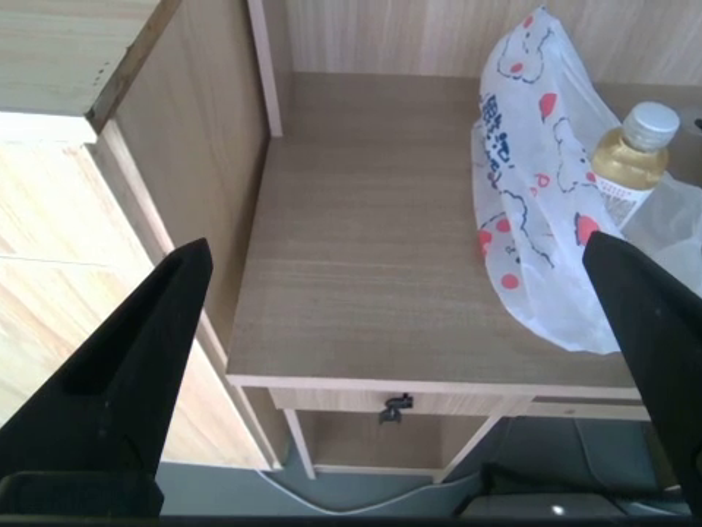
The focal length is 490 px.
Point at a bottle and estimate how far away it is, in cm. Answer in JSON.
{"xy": [632, 155], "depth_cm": 42.4}
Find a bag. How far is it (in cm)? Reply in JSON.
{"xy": [547, 117], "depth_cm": 46.5}
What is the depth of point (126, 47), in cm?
30.8
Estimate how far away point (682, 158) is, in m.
0.638
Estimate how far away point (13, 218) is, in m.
0.355
